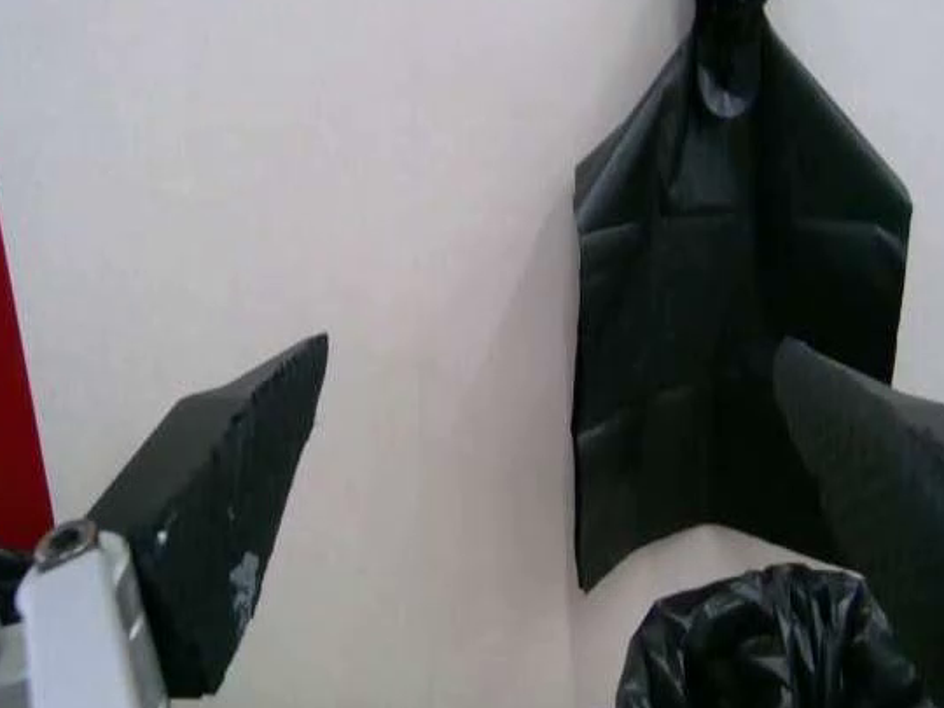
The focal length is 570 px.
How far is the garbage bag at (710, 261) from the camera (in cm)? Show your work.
True size ≈ 26.0 cm
Endpoints: (580, 260), (904, 263)
Size in pixels = √((904 − 580)² + (263 − 260)²) = 324 px
Depth = focal length × true size ÷ size in pixels = 570 × 26.0 ÷ 324 = 45.7 cm
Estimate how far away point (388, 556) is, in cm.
53.1
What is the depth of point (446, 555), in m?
0.537
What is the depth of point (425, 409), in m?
0.507
